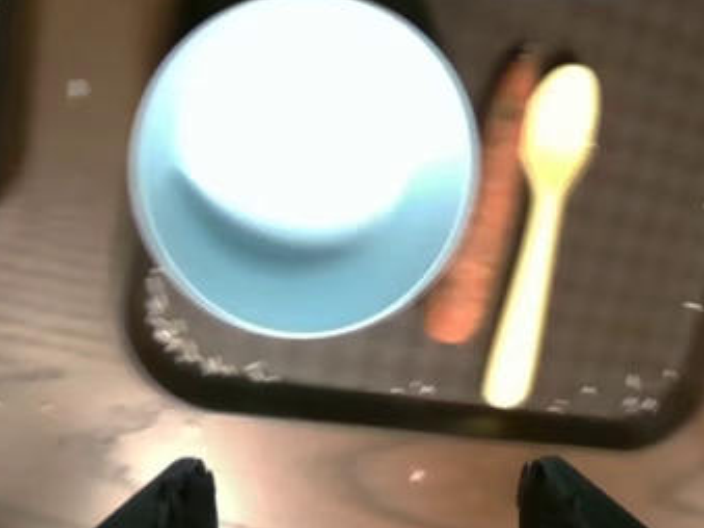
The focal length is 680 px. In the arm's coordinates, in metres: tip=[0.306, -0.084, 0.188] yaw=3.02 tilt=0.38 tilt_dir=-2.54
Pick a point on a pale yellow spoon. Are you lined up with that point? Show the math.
Pale yellow spoon: at (561, 111)
Going straight down, the gripper lands at: (226, 250)
Error right in the image ≈ 0.144 m
Error up in the image ≈ 0.055 m
Image right, in the arm's axes = (cos(yaw), sin(yaw)) = (cos(3.02), sin(3.02)) = (-0.993, 0.121)
Image up, in the arm's axes = (-sin(yaw), cos(yaw)) = (-0.121, -0.993)
Move = error right · image right + error up · image up = 0.144 · (-0.993, 0.121) + 0.055 · (-0.121, -0.993) = (-0.150, -0.037) m
Target = tip + move = (0.306, -0.084) + (-0.150, -0.037) = (0.156, -0.121) m
Length of the move = √((-0.150)² + (-0.037)²) = 0.154 m
Lined up (within 0.02 m)? 0.154 ≥ 0.02, so no
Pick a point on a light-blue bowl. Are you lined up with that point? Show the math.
Light-blue bowl: at (304, 219)
Going straight down, the gripper lands at: (226, 250)
Error right in the image ≈ 0.034 m
Error up in the image ≈ 0.009 m
Image right, in the arm's axes = (cos(yaw), sin(yaw)) = (cos(3.02), sin(3.02)) = (-0.993, 0.121)
Image up, in the arm's axes = (-sin(yaw), cos(yaw)) = (-0.121, -0.993)
Move = error right · image right + error up · image up = 0.034 · (-0.993, 0.121) + 0.009 · (-0.121, -0.993) = (-0.035, -0.005) m
Target = tip + move = (0.306, -0.084) + (-0.035, -0.005) = (0.271, -0.089) m
Length of the move = √((-0.035)² + (-0.005)²) = 0.035 m
Lined up (within 0.02 m)? 0.035 ≥ 0.02, so no
